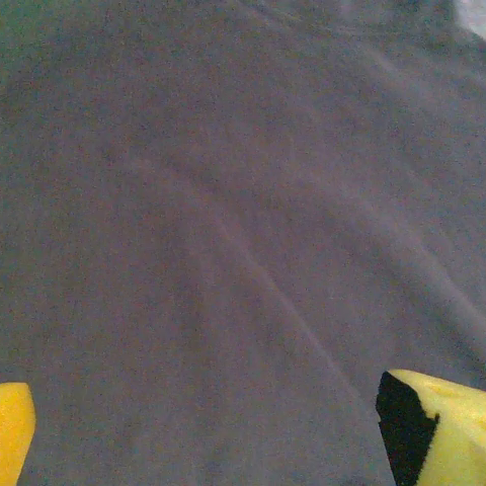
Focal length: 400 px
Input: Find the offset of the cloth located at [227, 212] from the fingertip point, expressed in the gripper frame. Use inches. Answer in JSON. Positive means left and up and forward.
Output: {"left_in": -0.4, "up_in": 0.2, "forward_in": 4.0}
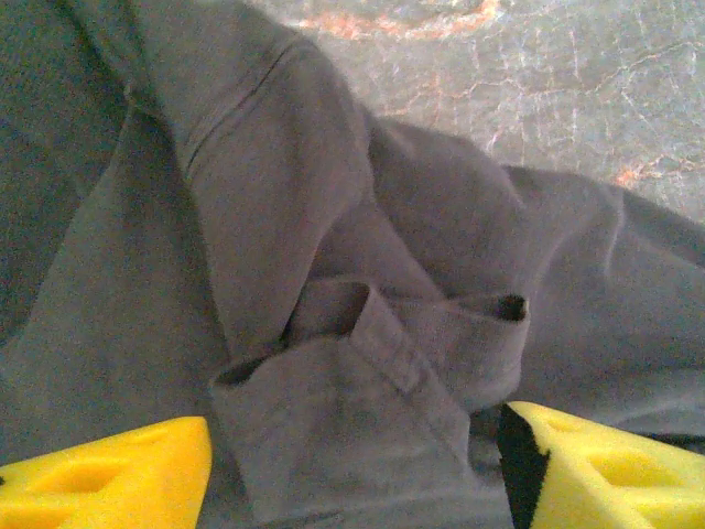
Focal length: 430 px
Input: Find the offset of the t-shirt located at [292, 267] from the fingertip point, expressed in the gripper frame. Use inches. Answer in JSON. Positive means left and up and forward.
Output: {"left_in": 0.8, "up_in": 0.5, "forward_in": 2.1}
